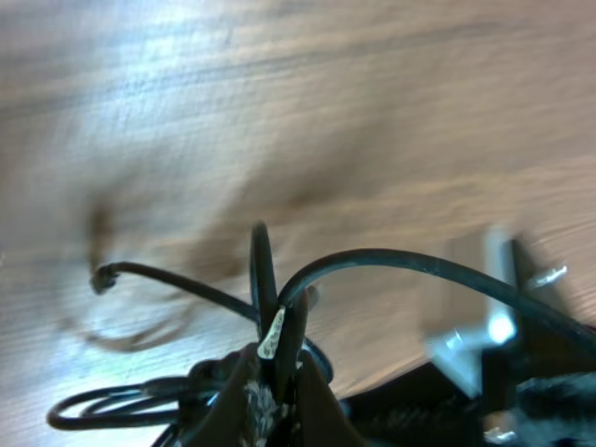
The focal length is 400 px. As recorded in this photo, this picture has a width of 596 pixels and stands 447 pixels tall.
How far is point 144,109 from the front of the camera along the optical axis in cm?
20.8

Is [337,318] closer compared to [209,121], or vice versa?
[209,121]

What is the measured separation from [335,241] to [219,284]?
0.292 ft

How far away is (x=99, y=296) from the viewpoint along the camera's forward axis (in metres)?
0.223

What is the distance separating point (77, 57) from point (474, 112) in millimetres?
279

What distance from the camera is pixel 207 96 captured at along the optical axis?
0.724 feet

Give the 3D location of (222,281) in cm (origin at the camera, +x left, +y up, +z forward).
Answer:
(4.8, -3.7, 25.8)

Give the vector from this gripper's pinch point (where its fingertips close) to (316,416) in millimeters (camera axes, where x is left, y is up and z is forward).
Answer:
(-7, 4, -33)

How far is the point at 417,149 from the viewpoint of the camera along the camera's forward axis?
0.304 m

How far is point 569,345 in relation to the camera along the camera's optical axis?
0.107 metres

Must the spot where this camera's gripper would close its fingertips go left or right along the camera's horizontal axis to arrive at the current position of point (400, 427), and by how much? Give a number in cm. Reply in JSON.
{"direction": "right", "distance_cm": 4.5}

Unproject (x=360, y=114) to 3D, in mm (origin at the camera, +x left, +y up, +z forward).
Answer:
(-42, 73, 272)

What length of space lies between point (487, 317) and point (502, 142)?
0.286 metres

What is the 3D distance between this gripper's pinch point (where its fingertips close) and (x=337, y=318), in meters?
0.225

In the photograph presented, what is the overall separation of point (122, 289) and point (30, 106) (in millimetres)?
106

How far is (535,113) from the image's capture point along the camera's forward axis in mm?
359

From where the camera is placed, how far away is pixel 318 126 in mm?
259

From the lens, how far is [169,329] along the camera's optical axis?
0.818 ft

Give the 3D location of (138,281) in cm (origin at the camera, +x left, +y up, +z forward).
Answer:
(9.3, -3.4, 23.1)

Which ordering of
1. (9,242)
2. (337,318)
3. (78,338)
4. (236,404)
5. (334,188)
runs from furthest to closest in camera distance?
(337,318) → (334,188) → (78,338) → (9,242) → (236,404)

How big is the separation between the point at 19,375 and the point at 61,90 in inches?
6.09

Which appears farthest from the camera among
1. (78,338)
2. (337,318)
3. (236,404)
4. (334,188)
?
(337,318)

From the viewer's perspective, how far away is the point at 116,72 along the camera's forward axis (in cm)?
19.6

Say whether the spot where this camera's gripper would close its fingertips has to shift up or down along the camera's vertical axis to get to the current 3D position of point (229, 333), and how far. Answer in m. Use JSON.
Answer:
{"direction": "down", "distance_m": 0.040}

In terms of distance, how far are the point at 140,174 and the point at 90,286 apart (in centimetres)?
6.8

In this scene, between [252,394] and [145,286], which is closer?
[252,394]

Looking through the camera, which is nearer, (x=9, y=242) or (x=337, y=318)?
(x=9, y=242)
